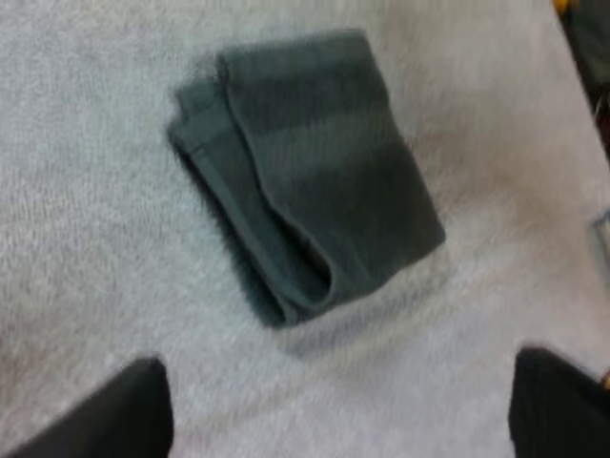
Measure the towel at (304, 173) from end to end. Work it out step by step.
Real size ≈ 14.7 cm
Opposite edges: (250, 47), (357, 297)
Size in pixels = √((357 − 250)² + (297 − 47)²) = 272 px
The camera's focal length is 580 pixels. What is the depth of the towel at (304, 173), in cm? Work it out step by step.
Depth = focal length × real size ÷ size in pixels = 580 × 14.7 ÷ 272 = 31.3 cm
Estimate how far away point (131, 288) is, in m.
0.269
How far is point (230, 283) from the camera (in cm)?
29.9
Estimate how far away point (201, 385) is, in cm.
28.0
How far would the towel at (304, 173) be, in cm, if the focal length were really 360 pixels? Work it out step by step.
Depth = focal length × real size ÷ size in pixels = 360 × 14.7 ÷ 272 = 19.5 cm
